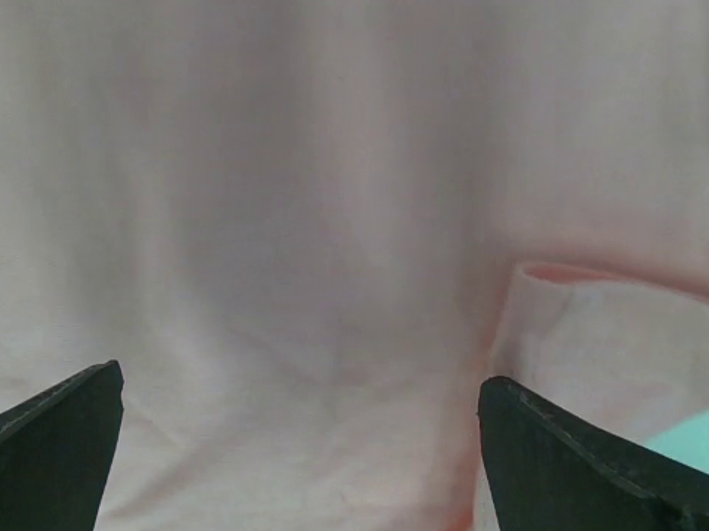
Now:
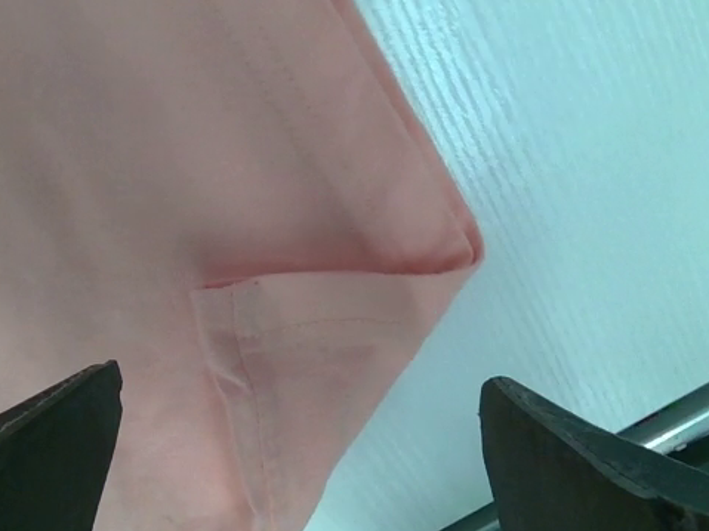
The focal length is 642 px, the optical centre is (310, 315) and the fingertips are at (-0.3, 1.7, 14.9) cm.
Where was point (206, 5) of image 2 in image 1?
out of view
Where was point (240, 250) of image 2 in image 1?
[576, 245]
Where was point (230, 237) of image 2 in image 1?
[571, 230]
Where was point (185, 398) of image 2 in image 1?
[428, 378]
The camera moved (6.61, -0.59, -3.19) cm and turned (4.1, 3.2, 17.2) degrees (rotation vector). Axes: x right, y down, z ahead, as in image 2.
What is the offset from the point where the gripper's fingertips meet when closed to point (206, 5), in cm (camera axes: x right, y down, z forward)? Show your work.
In image 1: out of view, so can't triangulate
Depth ≈ 15.3 cm
Right of the camera = (x - centre x) * depth / focal length = (206 - 310) * 15.3 / 642 = -2.5 cm
Down from the camera = (y - centre y) * depth / focal length = (5 - 315) * 15.3 / 642 = -7.4 cm
From the fingertips = (right, down, depth) - fingertips = (-2.5, -7.4, 15.3) - (-0.3, 1.7, 14.9) = (-2.2, -9.1, 0.4) cm
Would closing now pinch that exact spot? no
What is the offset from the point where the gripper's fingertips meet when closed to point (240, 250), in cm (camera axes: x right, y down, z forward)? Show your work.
In image 1: (576, 245)
Lens distortion: small
Corrected for the turn = (576, 245) rotated by (-4.1, -3.2, -17.2) degrees = (509, 224)
Shift in x = 509 - 240 = 269 px
Pixels from centre = 509 - 310 = 199 px
Depth = (focal length * move right - pixels from centre * move ahead) / shift = (642 * 6.61 - 199 * (-3.19)) / 269 = (4243.62 - (-634.81)) / 269 = 4878.43 / 269 = 18.1 cm
Right of the camera = (x - centre x) * depth / focal length = (240 - 310) * 18.1 / 642 = -2.0 cm
Down from the camera = (y - centre y) * depth / focal length = (250 - 315) * 18.1 / 642 = -1.8 cm
From the fingertips = (right, down, depth) - fingertips = (-2.0, -1.8, 18.1) - (-0.3, 1.7, 14.9) = (-1.7, -3.5, 3.2) cm
Would closing now pinch that exact spot? no
